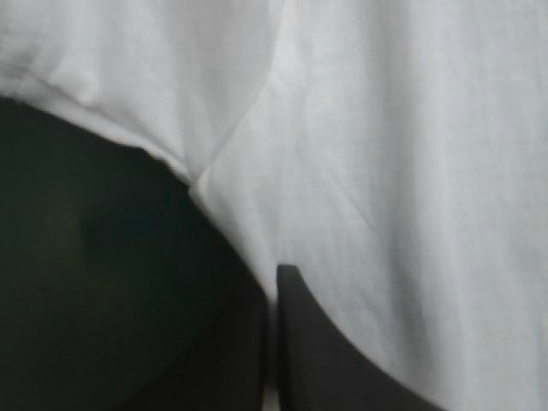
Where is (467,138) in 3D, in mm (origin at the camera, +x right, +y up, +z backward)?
(56, 13, -121)

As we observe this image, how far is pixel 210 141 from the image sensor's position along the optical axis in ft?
0.38

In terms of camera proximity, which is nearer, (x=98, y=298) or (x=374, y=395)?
(x=374, y=395)

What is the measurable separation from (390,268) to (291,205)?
0.03 m

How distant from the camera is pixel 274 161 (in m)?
0.12

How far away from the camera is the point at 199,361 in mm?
72

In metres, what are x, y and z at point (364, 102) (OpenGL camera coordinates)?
(0.026, 0.023, -0.119)

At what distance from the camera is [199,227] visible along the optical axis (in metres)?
0.12

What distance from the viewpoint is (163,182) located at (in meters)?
0.12

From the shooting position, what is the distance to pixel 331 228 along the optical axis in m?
0.12

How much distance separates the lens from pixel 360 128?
12.0 centimetres

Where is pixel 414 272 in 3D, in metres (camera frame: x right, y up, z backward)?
(0.041, -0.025, -0.121)

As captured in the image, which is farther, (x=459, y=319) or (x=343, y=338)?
(x=459, y=319)

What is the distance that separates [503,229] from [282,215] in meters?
0.07

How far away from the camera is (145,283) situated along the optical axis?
0.391ft

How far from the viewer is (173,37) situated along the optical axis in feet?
0.37

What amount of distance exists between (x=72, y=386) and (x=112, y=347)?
1.8 centimetres

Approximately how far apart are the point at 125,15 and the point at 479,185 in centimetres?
10.8

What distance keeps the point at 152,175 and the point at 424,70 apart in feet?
0.26

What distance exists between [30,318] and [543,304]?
14.9cm
